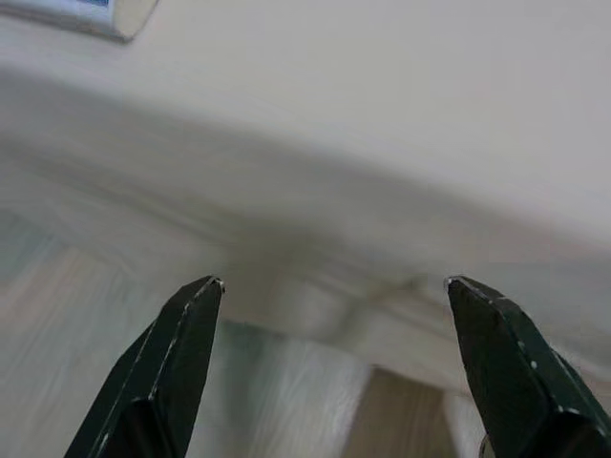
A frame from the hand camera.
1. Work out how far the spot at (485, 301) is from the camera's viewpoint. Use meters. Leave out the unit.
0.093
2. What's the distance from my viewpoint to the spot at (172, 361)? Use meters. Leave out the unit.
0.074
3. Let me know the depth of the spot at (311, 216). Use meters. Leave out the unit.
0.131
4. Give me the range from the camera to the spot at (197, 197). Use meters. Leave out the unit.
0.158
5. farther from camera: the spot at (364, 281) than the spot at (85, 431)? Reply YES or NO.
YES
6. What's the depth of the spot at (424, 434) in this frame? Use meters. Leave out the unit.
0.495
